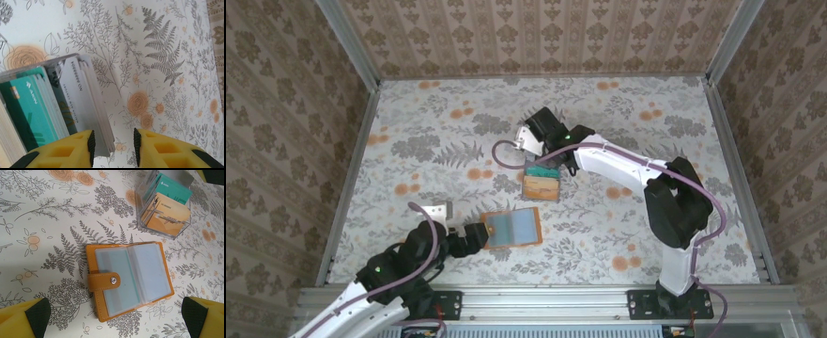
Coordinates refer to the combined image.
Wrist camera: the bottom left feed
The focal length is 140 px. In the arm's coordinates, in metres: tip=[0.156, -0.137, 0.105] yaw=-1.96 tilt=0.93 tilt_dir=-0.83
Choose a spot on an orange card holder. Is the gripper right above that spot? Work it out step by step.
Orange card holder: at (129, 278)
Spot straight below the gripper: (77, 305)
Offset right in the image ≈ 0.073 m
Offset up in the image ≈ 0.038 m
Image right, in the arm's axes = (cos(yaw), sin(yaw)) = (cos(-1.96), sin(-1.96)) = (-0.379, -0.925)
Image up, in the arm's axes = (-sin(yaw), cos(yaw)) = (0.925, -0.379)
Move = offset right * image right + offset up * image up = 0.073 * (-0.379, -0.925) + 0.038 * (0.925, -0.379) = (0.007, -0.082) m
Goal = tip + move = (0.156, -0.137) + (0.007, -0.082) = (0.163, -0.219) m
Distance to move = sqrt(0.007^2 + (-0.082)^2) = 0.082 m
Lined up (within 0.02 m)? 0.082 >= 0.02, so no
